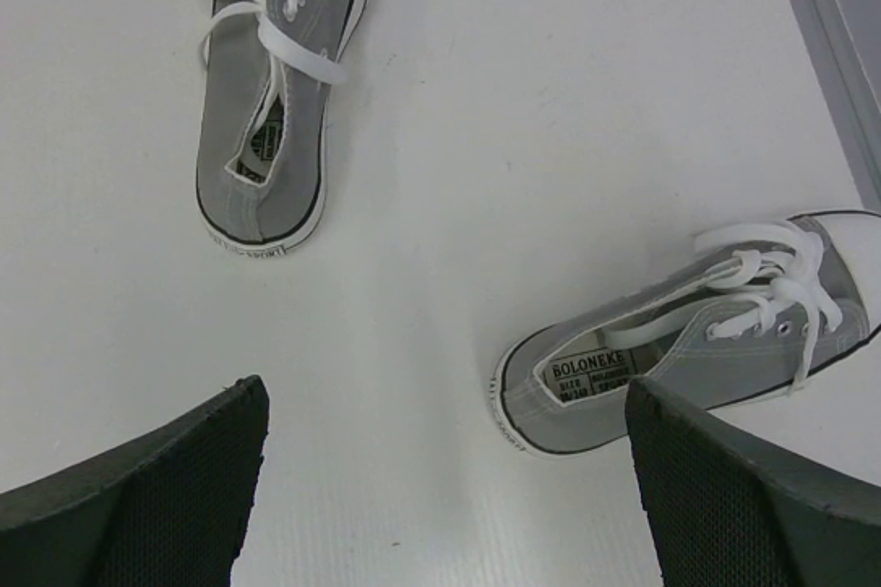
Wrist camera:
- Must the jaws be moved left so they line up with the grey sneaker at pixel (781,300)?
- nope
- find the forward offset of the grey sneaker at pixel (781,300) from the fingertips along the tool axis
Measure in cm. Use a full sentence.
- The approach-axis offset between the TCP and the grey sneaker at pixel (781,300) is 10.9 centimetres.
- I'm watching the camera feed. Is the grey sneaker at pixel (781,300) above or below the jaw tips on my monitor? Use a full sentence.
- In the shot, the grey sneaker at pixel (781,300) is above the jaw tips.
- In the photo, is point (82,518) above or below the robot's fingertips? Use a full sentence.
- Point (82,518) appears below the robot's fingertips in the photo.
